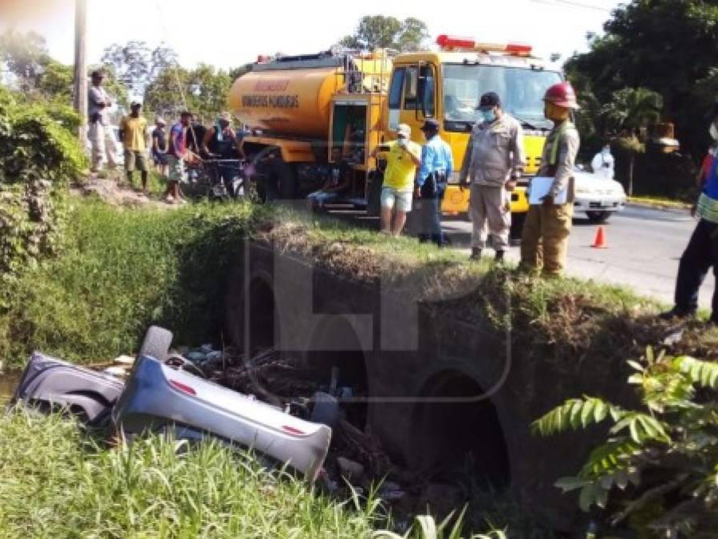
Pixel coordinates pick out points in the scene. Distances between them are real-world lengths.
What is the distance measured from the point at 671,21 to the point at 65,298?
22753 mm

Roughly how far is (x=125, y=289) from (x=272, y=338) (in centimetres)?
213

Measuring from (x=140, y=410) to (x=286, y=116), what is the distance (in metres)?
10.0

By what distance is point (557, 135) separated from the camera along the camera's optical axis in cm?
706

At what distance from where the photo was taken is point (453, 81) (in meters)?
12.3

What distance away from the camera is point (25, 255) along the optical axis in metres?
11.9

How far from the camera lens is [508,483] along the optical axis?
803cm

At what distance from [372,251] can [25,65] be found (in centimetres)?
804

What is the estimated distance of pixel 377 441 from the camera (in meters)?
9.44

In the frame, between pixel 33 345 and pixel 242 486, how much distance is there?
23.9 ft

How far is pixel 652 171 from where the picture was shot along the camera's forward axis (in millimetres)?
30372

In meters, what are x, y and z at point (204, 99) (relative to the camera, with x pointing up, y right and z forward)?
(6.34, -5.76, 34.25)

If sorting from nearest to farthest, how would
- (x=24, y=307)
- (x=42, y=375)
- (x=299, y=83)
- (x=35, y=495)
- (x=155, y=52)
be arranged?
(x=35, y=495), (x=42, y=375), (x=24, y=307), (x=299, y=83), (x=155, y=52)

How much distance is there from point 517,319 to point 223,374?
17.8ft

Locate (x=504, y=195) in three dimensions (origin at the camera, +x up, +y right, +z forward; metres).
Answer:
(0.75, 1.46, 9.17)

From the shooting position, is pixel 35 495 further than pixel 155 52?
No

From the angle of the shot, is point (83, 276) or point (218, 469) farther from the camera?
point (83, 276)

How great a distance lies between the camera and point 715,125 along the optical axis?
5.70m

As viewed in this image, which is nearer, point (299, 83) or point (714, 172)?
point (714, 172)

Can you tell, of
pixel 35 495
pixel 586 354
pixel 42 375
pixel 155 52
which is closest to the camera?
pixel 35 495

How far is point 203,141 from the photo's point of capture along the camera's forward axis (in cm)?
1844

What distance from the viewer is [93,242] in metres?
12.7

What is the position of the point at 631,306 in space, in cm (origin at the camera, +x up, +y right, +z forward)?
(-26, 195, 651)
